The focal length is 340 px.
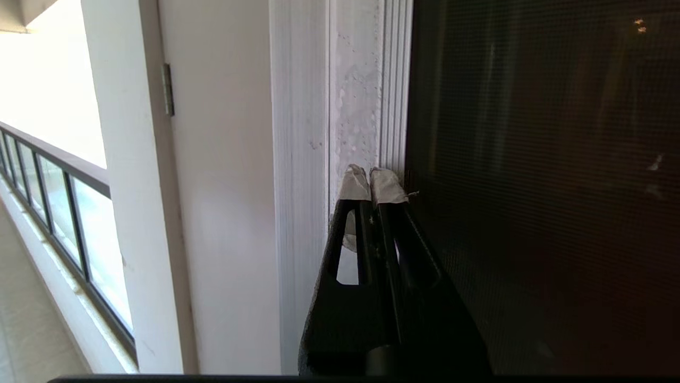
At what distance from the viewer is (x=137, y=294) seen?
2.809ft

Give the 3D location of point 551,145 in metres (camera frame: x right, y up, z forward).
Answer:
(0.115, 0.026, 0.181)

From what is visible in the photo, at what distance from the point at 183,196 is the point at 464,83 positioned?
51.7 centimetres

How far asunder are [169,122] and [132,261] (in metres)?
0.454

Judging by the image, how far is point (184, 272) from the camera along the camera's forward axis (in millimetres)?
655

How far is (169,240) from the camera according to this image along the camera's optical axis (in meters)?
0.653

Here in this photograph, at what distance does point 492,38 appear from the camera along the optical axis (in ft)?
0.612

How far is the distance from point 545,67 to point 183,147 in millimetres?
511

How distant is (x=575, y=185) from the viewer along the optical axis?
0.171 meters

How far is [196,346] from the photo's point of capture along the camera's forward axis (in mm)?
720

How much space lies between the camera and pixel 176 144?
21.69 inches

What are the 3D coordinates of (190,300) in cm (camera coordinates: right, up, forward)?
(-29.3, -21.2, 67.6)

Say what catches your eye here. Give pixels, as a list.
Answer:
- dark glass (530,186)

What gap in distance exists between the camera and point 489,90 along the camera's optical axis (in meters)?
0.193
